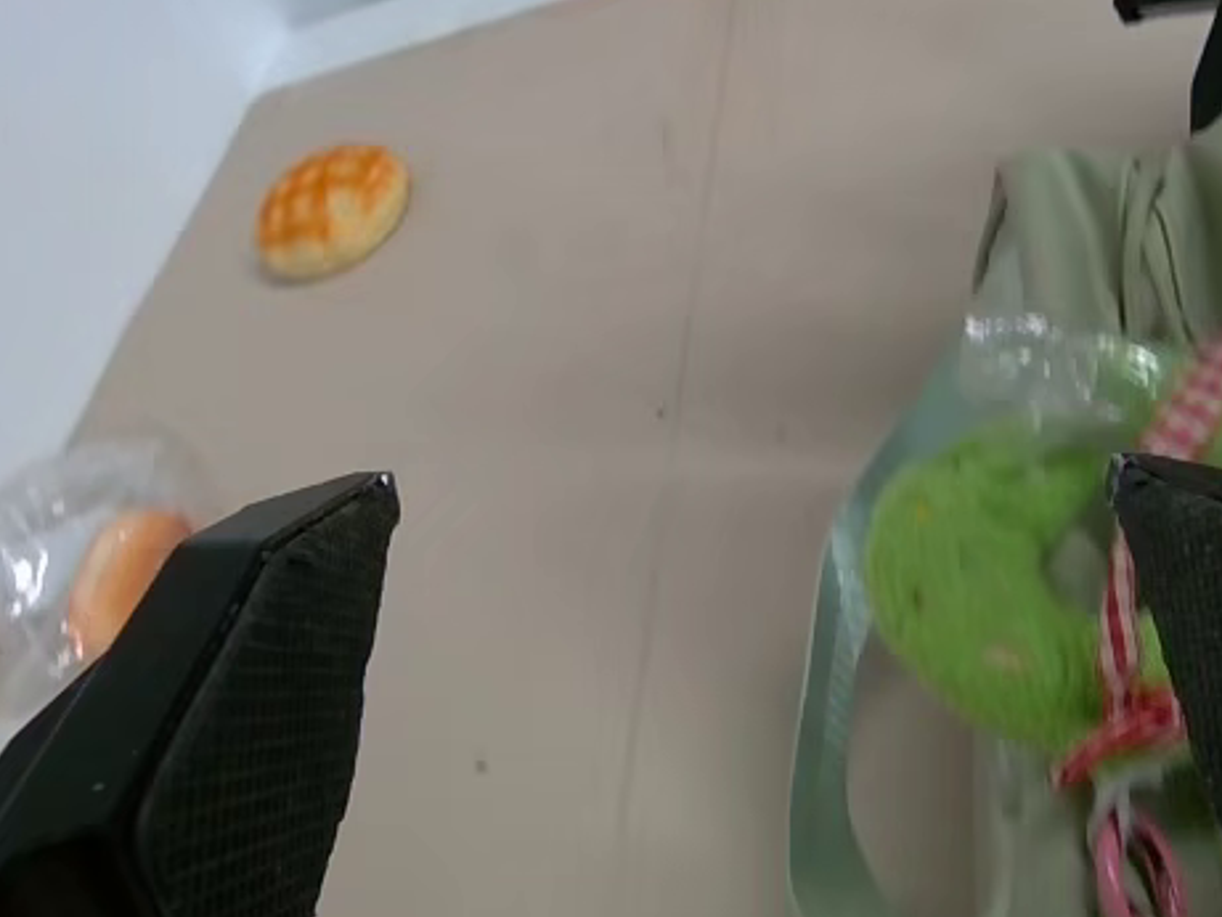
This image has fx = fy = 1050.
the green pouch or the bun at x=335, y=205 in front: The green pouch.
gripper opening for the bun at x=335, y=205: 9.0 centimeters.
